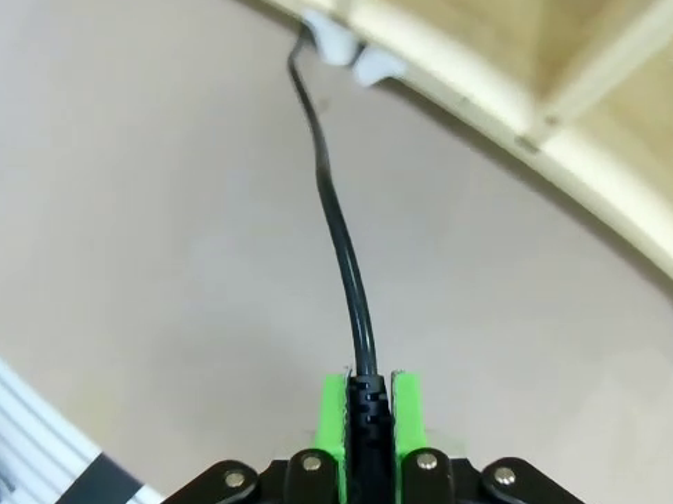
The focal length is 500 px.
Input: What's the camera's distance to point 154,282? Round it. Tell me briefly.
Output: Maybe 40 cm.
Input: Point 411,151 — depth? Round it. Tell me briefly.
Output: 44 cm or so.
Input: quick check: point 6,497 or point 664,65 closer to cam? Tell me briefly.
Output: point 664,65
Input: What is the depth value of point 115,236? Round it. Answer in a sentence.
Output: It's roughly 40 cm from the lens.
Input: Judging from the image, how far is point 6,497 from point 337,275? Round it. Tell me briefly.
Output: Roughly 49 cm.
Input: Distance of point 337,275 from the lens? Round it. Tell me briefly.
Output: Maybe 41 cm.
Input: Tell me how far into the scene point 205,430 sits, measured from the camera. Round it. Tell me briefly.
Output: 37 cm.
